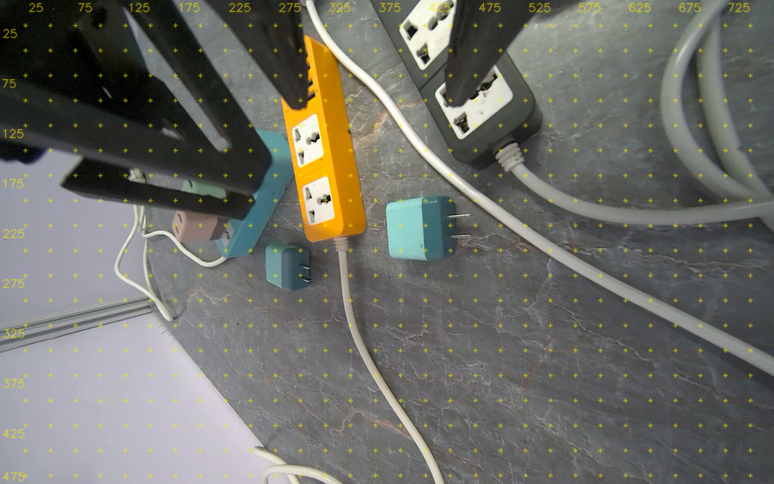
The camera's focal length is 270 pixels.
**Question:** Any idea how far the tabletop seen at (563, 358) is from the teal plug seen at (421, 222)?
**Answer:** 121 mm

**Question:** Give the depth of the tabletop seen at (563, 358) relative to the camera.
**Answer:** 172 mm

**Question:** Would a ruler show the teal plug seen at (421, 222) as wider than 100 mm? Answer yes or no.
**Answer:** no

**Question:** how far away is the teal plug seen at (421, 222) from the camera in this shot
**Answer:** 187 mm

